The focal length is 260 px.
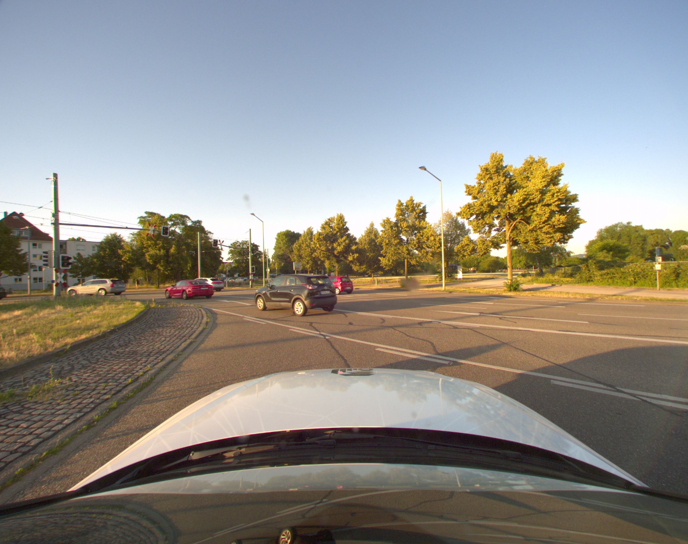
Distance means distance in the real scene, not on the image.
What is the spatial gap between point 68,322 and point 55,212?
1583 centimetres

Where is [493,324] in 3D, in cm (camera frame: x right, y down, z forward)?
(427, 158, 759)

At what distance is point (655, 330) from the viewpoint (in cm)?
661

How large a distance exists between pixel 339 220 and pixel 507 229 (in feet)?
63.9

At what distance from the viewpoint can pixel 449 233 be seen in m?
30.7

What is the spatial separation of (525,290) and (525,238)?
4365 millimetres

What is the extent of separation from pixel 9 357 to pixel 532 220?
75.4 ft

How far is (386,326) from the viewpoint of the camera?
7.42m

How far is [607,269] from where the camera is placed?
2322 cm

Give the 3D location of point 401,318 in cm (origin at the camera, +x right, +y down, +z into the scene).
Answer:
(179, 162, 870)

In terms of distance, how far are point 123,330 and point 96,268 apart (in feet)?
172

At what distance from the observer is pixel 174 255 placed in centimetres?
3918

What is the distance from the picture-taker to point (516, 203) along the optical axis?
52.8 ft

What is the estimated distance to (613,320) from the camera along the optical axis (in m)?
8.12

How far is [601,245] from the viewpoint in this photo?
6032cm

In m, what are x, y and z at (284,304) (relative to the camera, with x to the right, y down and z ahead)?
(-2.52, 1.31, 10.16)

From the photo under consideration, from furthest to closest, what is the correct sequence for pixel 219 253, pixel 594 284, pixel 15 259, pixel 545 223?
pixel 219 253, pixel 15 259, pixel 594 284, pixel 545 223

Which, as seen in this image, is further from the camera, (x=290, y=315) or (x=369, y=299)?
(x=369, y=299)

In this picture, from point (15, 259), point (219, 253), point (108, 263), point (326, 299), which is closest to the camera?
point (326, 299)

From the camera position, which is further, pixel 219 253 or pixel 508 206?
pixel 219 253

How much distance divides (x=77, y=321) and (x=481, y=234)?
2329 cm

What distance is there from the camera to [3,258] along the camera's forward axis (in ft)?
111

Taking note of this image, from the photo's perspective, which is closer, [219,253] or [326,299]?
[326,299]
